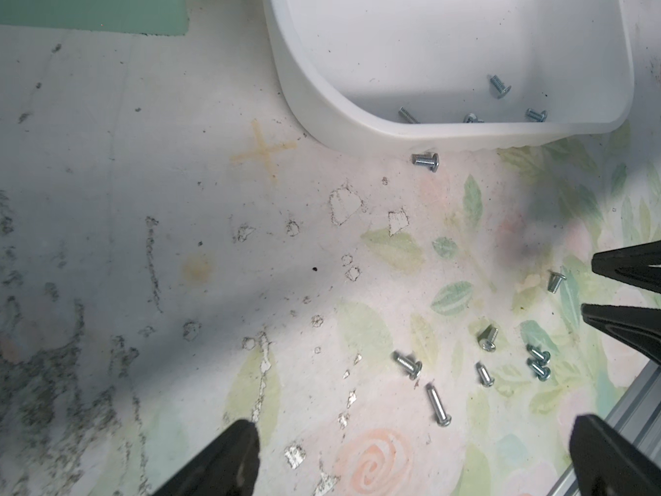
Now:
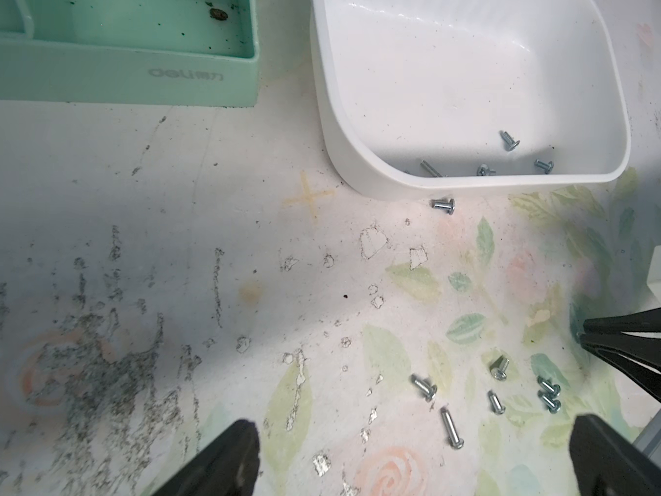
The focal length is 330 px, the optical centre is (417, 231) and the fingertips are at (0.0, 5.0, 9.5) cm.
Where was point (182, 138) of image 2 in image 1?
[87, 74]
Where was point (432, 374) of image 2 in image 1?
[416, 350]
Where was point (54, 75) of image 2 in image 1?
out of view
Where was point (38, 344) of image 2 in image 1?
out of view
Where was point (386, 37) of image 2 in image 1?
out of view
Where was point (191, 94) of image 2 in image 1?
[90, 12]
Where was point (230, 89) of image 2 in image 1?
[145, 6]
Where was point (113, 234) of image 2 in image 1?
[0, 202]
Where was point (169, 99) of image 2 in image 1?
[60, 19]
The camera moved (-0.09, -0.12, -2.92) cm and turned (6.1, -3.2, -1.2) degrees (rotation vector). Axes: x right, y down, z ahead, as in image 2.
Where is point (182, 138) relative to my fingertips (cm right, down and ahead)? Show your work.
Match in image 1: (87, 74)
Lens distortion: small
Corrected for the turn = (87, 74) rotated by (-6.1, 3.2, 1.2) degrees = (137, 116)
Shift in x = 137 - 182 = -45 px
Pixels from centre = 137 - 417 = -280 px
Depth = (focal length * move right - pixels from centre * move ahead) / shift = (330 * (-0.09) - (-280) * (-2.92)) / (-45) = (-29.7 - 817.6) / (-45) = -847.3 / (-45) = 18.8 cm
Right of the camera ≈ -13.4 cm
Down from the camera ≈ -5.0 cm
From the fingertips = (right, down, depth) - fingertips = (-13.4, -5.0, 18.8) - (0.0, 5.0, 9.5) = (-13.4, -10.0, 9.3) cm
Between the fingers? no
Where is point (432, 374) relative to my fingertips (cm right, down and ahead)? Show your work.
Match in image 1: (416, 350)
Lens distortion: small, but non-square pixels can throw off triangulation
Depth ≈ 23.0 cm
Right of the camera ≈ 1.0 cm
Down from the camera ≈ 9.3 cm
From the fingertips = (right, down, depth) - fingertips = (1.0, 9.3, 23.0) - (0.0, 5.0, 9.5) = (1.0, 4.3, 13.5) cm
Between the fingers? no
